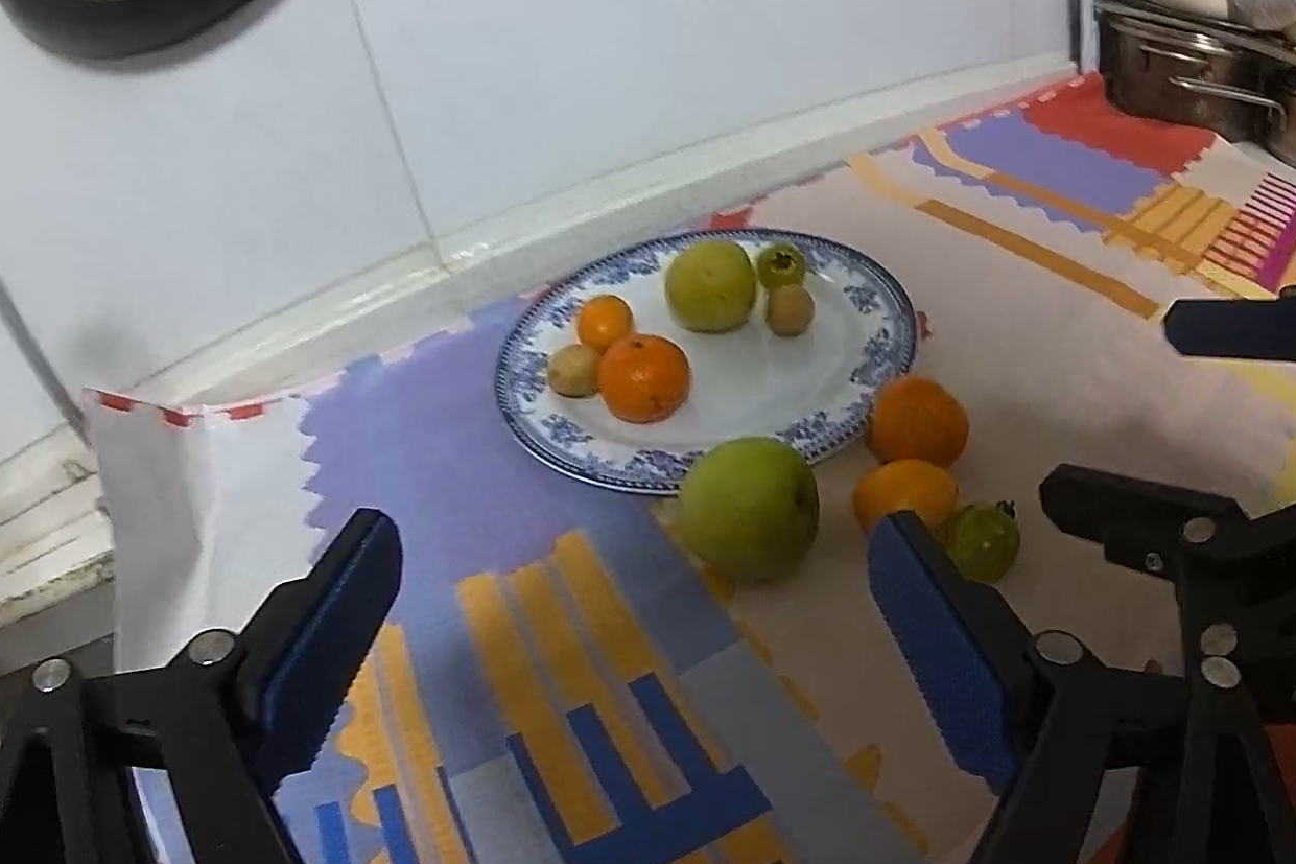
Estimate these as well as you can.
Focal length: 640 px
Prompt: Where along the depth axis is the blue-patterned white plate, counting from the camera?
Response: 28.8 centimetres.

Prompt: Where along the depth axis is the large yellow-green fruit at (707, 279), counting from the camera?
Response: 32.2 centimetres.

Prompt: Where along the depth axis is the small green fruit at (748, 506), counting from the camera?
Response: 19.7 centimetres.

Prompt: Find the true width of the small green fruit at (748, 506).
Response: 4.8 centimetres.

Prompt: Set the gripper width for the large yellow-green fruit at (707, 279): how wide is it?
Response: 4.8 centimetres.

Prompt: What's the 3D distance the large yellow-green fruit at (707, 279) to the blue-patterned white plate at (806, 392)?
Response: 7.7 centimetres.

